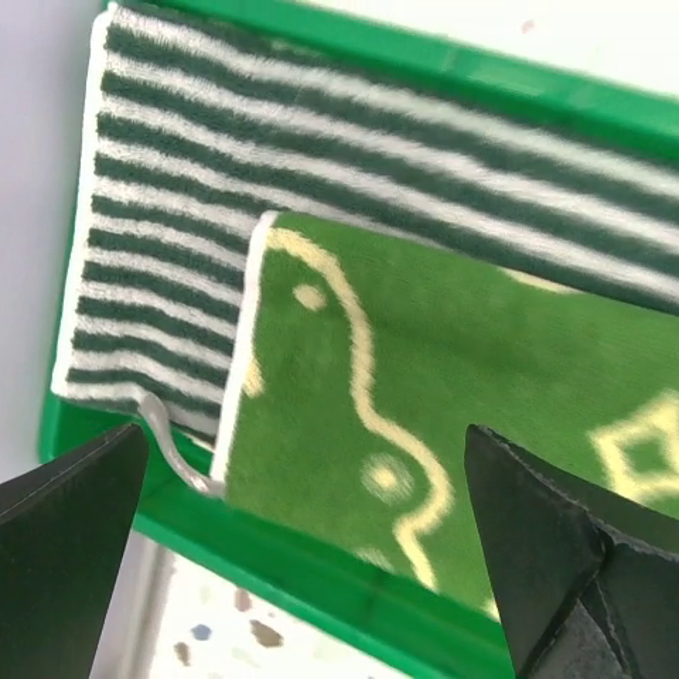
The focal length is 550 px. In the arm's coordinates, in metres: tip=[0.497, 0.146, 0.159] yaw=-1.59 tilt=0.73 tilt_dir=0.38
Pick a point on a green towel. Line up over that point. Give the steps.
Green towel: pixel (352, 382)
Where the gripper would land: (370, 376)
Error right in the image ≈ -0.007 m
Error up in the image ≈ -0.002 m
Image right, in the arm's axes = (cos(yaw), sin(yaw)) = (cos(-1.59), sin(-1.59)) = (-0.019, -1.000)
Image up, in the arm's axes = (-sin(yaw), cos(yaw)) = (1.000, -0.019)
Move = error right × image right + error up × image up = -0.007 × (-0.019, -1.000) + (-0.002) × (1.000, -0.019) = (-0.002, 0.007) m
New position = tip + move = (0.497, 0.146) + (-0.002, 0.007) = (0.495, 0.153) m
Length of the move = √((-0.002)² + 0.007²) = 0.007 m
Lined up already (within 0.02 m)? 0.007 < 0.02, so yes
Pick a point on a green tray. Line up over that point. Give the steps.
Green tray: pixel (508, 82)
Where the gripper would land: (370, 376)
Error right in the image ≈ 0.045 m
Error up in the image ≈ 0.105 m
Image right, in the arm's axes = (cos(yaw), sin(yaw)) = (cos(-1.59), sin(-1.59)) = (-0.019, -1.000)
Image up, in the arm's axes = (-sin(yaw), cos(yaw)) = (1.000, -0.019)
Move = error right × image right + error up × image up = 0.045 × (-0.019, -1.000) + 0.105 × (1.000, -0.019) = (0.104, -0.047) m
New position = tip + move = (0.497, 0.146) + (0.104, -0.047) = (0.601, 0.099) m
Length of the move = √(0.104² + (-0.047)²) = 0.114 m
Lined up already (within 0.02 m)? 0.114 ≥ 0.02, so no
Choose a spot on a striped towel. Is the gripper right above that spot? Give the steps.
Striped towel: pixel (183, 184)
Where the gripper would land: (370, 376)
Error right in the image ≈ -0.087 m
Error up in the image ≈ 0.076 m
Image right, in the arm's axes = (cos(yaw), sin(yaw)) = (cos(-1.59), sin(-1.59)) = (-0.019, -1.000)
Image up, in the arm's axes = (-sin(yaw), cos(yaw)) = (1.000, -0.019)
Move = error right × image right + error up × image up = -0.087 × (-0.019, -1.000) + 0.076 × (1.000, -0.019) = (0.078, 0.086) m
New position = tip + move = (0.497, 0.146) + (0.078, 0.086) = (0.575, 0.232) m
Length of the move = √(0.078² + 0.086²) = 0.116 m
Lined up (within 0.02 m)? 0.116 ≥ 0.02, so no
